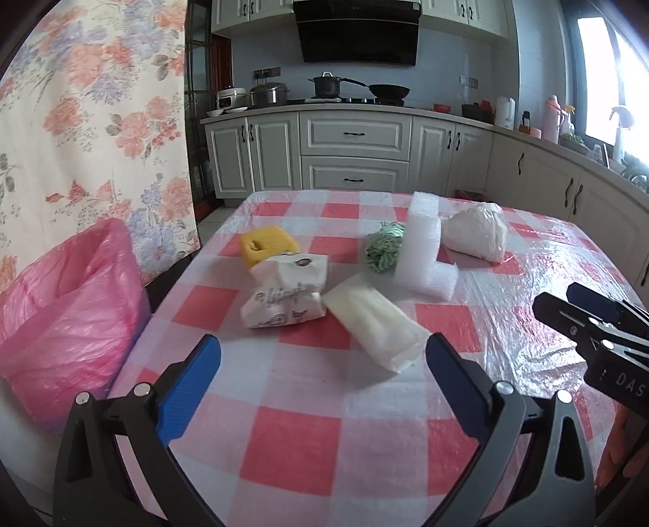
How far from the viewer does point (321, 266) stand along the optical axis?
0.626 ft

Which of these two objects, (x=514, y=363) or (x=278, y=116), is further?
(x=278, y=116)

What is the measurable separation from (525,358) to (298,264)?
219mm

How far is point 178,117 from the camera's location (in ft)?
1.61

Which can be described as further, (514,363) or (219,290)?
(219,290)

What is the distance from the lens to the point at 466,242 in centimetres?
26.4

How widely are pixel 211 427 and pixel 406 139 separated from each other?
1.70 meters

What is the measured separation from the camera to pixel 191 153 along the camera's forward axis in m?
1.74

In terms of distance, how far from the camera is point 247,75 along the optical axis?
1.72 meters

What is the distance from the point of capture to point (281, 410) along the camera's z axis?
147 mm

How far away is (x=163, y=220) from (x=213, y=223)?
52.95 inches

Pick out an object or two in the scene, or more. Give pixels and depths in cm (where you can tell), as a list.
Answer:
- pink bin bag (69, 308)
- bubble wrap (422, 251): 21.3 cm
- printed wrapper (284, 296): 18.3 cm

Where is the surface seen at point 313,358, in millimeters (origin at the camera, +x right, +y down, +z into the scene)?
(-7, 69, 182)

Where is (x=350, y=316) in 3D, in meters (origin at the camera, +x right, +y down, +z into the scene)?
(0.021, 0.038, 0.189)

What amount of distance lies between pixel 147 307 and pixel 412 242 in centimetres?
29.0

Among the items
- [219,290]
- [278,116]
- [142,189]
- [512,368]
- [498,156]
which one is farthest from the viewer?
[278,116]

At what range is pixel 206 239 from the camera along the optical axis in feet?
5.29

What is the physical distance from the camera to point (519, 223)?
0.36m
